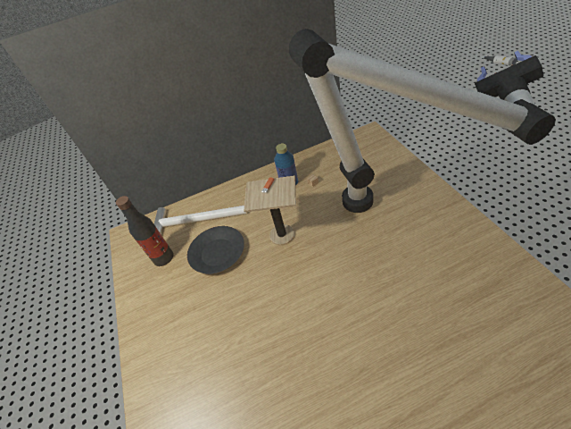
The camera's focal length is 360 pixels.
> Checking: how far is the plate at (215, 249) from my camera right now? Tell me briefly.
Maybe 99.6 centimetres.
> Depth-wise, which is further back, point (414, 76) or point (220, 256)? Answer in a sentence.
Point (220, 256) is further.
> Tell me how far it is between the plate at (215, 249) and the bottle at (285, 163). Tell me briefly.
Close to 31.3 centimetres.
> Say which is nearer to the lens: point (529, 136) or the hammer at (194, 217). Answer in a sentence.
That's point (529, 136).
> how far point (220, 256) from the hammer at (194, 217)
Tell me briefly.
approx 16.6 centimetres
